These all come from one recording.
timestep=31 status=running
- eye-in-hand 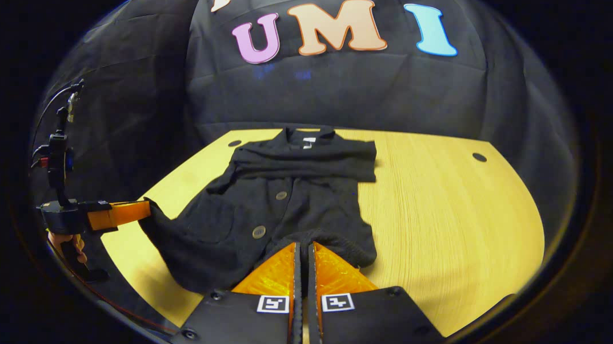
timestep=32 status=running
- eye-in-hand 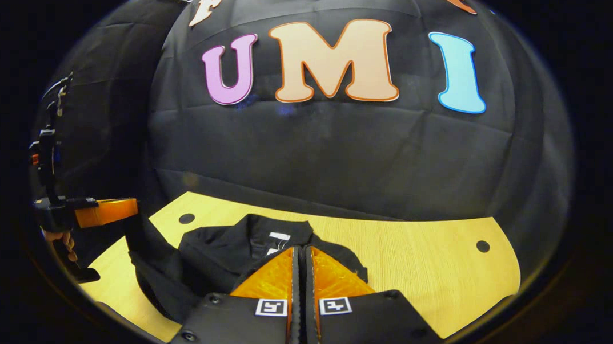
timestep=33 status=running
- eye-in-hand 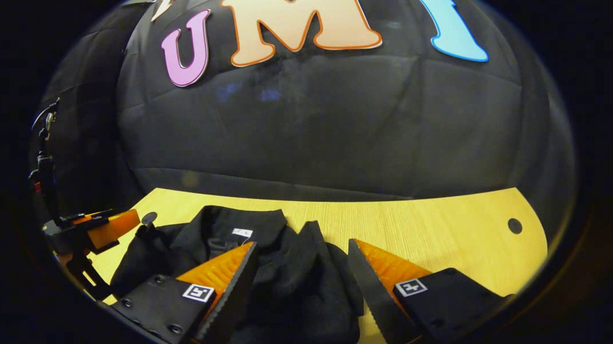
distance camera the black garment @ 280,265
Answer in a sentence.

The distance between the lens and the black garment @ 280,265 is 20.8 cm.

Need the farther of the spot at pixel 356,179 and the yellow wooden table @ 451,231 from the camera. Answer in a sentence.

Comparing the spot at pixel 356,179 with the yellow wooden table @ 451,231, the object at greater depth is the spot at pixel 356,179.

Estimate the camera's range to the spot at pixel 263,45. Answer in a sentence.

The estimated depth of the spot at pixel 263,45 from the camera is 34.2 cm.

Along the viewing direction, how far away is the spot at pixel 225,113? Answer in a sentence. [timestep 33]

Measured from the camera, the spot at pixel 225,113 is 45.5 cm away.

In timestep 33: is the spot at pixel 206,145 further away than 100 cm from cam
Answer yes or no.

No.

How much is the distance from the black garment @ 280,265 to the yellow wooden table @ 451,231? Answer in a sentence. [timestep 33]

The segment joining the black garment @ 280,265 and the yellow wooden table @ 451,231 has a length of 27.3 cm.

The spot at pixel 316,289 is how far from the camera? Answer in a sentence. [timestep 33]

The z-distance from the camera to the spot at pixel 316,289 is 17.5 cm.

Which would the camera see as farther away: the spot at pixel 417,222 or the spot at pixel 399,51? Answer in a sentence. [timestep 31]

Of the pair the spot at pixel 417,222 and the spot at pixel 399,51, the one farther out is the spot at pixel 399,51.

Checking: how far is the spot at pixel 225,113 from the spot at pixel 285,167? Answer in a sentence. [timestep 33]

The spot at pixel 285,167 lies at a distance from the spot at pixel 225,113 of about 23.6 cm.

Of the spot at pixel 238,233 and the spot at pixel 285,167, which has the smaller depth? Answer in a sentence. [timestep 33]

Looking at the spot at pixel 238,233 and the spot at pixel 285,167, what sits nearer the lens is the spot at pixel 238,233.

